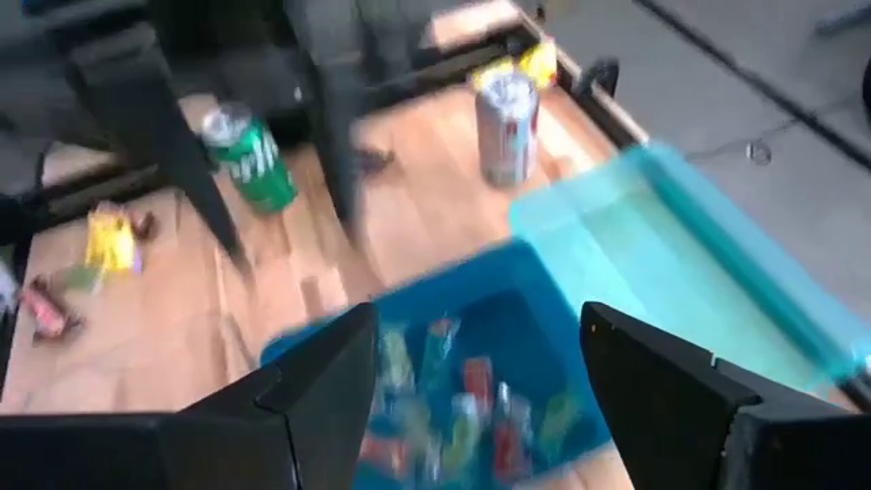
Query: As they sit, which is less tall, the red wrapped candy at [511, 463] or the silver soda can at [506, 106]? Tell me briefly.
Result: It's the red wrapped candy.
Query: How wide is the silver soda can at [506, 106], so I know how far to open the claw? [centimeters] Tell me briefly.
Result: Somewhere near 5.9 cm.
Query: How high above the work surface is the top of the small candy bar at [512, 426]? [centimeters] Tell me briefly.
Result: It reaches 2.5 cm.
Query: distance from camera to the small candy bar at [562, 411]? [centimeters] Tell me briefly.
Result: I'd say 36.8 cm.
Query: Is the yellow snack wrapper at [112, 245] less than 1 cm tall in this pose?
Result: No.
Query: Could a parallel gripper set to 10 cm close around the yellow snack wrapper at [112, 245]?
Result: Yes.
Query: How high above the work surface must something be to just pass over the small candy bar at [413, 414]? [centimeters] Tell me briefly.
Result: Its top is 2.5 cm up.
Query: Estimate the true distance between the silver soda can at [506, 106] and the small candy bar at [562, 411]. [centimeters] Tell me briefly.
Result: Somewhere around 28.3 cm.
